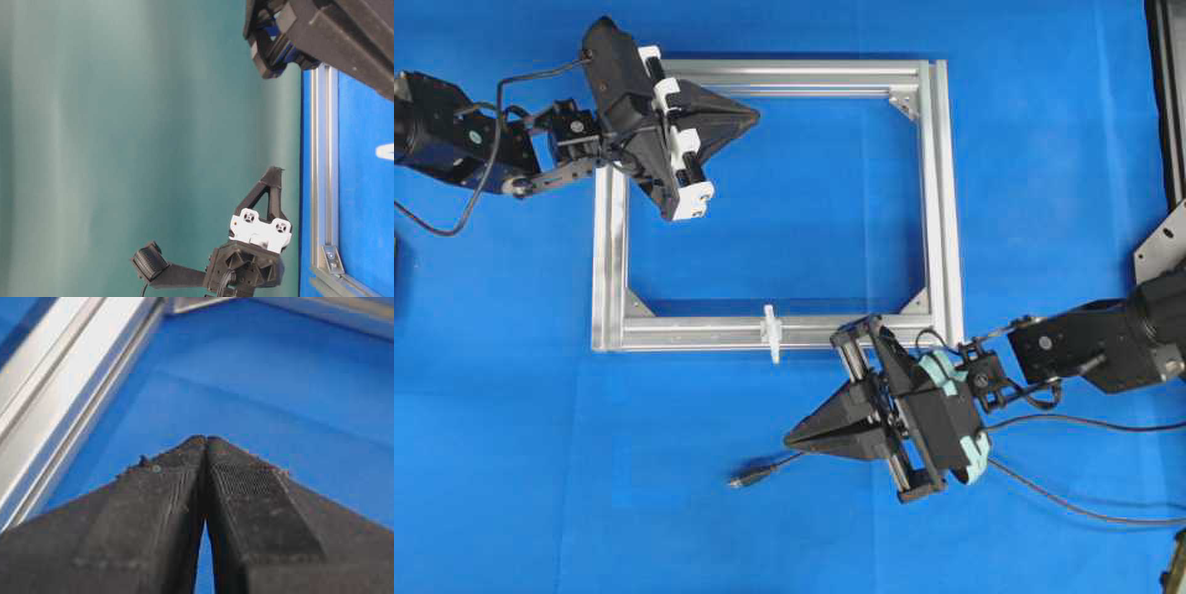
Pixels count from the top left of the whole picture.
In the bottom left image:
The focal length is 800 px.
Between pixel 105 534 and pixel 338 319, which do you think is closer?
pixel 105 534

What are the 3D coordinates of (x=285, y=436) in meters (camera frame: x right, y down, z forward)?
(0.032, -0.003, 0.288)

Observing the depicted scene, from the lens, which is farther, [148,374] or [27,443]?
[148,374]

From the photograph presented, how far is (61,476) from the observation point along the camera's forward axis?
0.874ft

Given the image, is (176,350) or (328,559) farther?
(176,350)

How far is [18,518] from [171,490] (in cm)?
13.7

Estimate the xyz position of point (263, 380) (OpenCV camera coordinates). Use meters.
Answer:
(0.026, -0.025, 0.306)

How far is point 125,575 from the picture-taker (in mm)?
79

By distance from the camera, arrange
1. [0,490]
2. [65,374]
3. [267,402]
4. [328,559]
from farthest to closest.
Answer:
[267,402]
[65,374]
[0,490]
[328,559]

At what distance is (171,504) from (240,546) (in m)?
0.021

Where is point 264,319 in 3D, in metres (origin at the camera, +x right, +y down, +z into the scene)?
(0.028, -0.053, 0.330)

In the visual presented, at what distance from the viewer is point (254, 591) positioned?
0.077 meters

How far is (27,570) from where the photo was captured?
0.265 feet

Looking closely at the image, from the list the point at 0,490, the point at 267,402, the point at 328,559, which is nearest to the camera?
the point at 328,559

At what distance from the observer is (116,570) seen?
80 millimetres

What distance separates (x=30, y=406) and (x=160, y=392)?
0.194ft

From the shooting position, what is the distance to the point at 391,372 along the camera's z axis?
31.5cm

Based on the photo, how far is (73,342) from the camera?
0.279 m

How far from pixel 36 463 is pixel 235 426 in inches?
3.14

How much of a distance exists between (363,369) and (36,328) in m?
0.128

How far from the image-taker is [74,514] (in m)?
0.100

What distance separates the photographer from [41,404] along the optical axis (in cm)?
25.4
